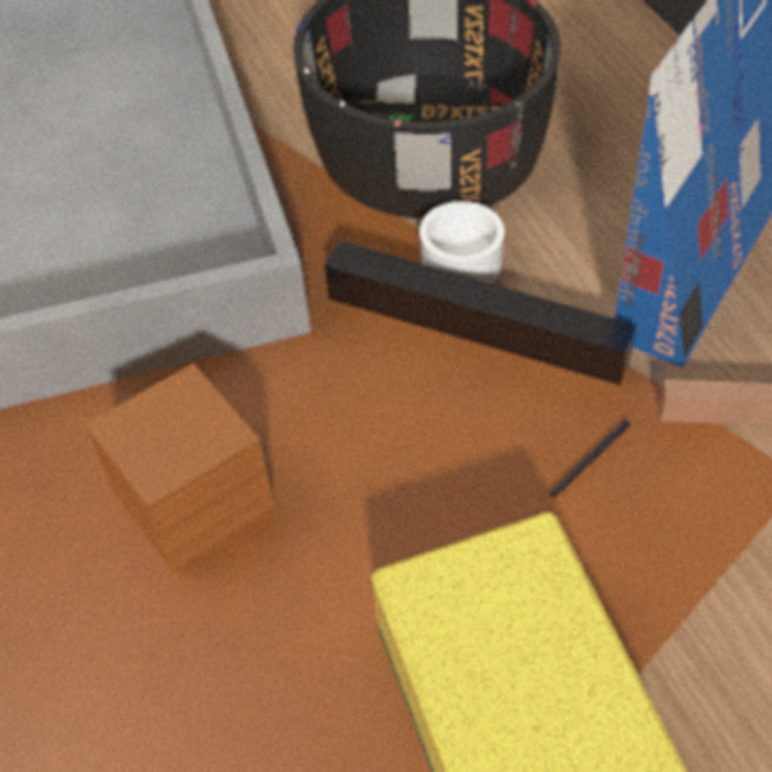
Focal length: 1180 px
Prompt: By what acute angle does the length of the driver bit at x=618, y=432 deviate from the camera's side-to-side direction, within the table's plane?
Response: About 45°.

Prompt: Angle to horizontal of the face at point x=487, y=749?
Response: About 0°.

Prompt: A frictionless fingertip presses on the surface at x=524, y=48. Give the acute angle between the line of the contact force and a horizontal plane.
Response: About 5°.

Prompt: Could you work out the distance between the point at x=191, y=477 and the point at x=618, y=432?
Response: About 16 centimetres.

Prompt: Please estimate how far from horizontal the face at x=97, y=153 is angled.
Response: About 0°.

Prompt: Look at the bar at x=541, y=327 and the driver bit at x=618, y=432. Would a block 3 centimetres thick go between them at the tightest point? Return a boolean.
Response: False

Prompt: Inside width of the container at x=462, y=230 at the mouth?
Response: About 3 centimetres.

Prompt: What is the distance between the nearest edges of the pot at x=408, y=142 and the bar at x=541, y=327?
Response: About 4 centimetres.

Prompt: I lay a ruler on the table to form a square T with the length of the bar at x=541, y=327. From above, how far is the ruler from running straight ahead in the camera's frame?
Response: About 23°.

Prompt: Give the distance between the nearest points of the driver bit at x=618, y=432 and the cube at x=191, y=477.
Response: About 10 centimetres.

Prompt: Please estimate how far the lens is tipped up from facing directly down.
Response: About 38°.

